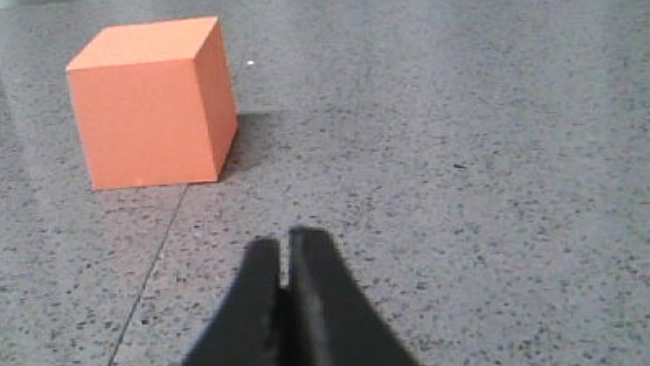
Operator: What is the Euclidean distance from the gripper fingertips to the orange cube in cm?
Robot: 25.2 centimetres
